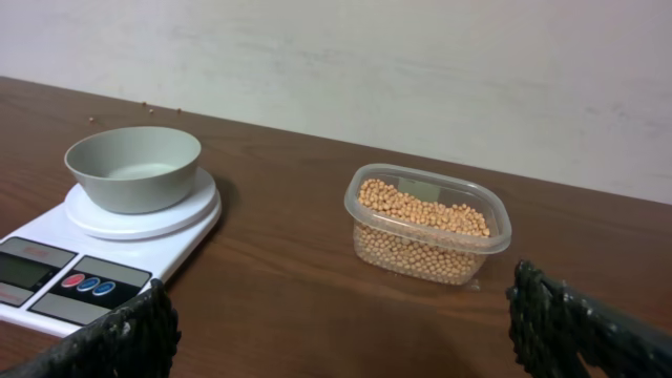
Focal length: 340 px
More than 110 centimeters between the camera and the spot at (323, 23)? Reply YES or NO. NO
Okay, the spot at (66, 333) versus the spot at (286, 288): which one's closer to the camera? The spot at (66, 333)
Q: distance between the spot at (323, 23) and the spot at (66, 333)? 50.8 centimeters
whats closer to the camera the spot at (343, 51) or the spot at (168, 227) The spot at (168, 227)
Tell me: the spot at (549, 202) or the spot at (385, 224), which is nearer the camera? The spot at (385, 224)
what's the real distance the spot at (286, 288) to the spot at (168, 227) 12.5 centimeters
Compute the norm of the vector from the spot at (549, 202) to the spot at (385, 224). 36.5 centimeters
